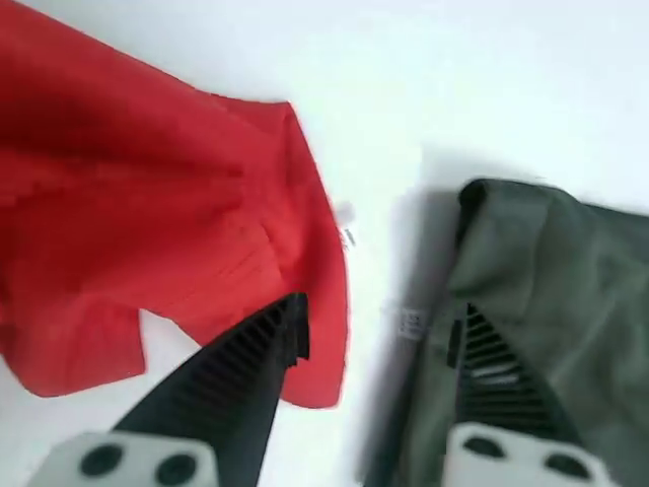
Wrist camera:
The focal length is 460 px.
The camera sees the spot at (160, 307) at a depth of 191 millimetres.
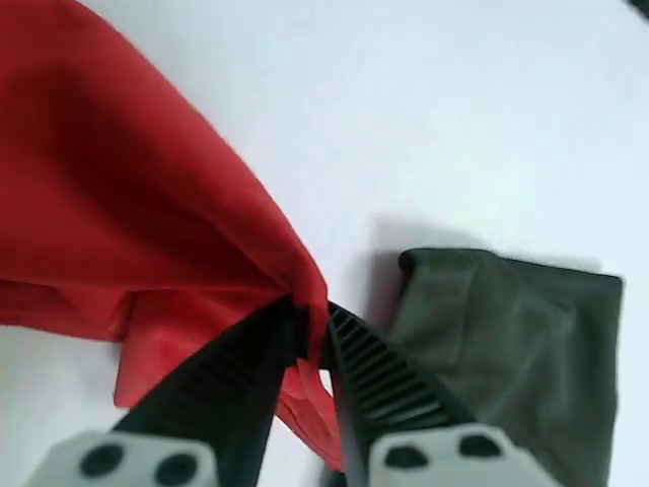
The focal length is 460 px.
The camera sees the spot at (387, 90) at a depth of 271 millimetres.
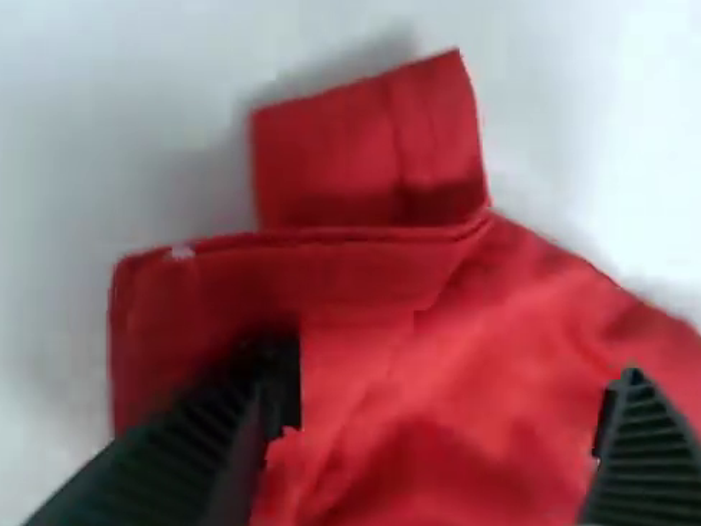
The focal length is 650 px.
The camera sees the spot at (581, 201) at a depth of 149 millimetres.
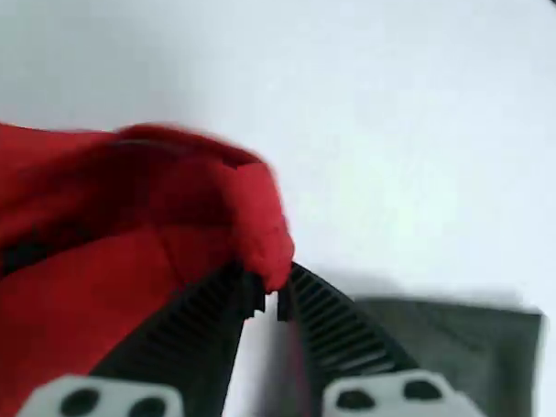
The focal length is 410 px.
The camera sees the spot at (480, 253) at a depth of 243 millimetres.
